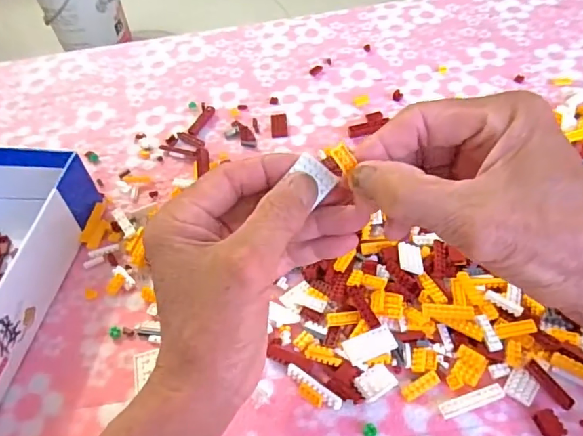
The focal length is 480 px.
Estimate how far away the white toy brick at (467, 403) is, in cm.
28.8
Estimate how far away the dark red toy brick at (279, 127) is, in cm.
47.5
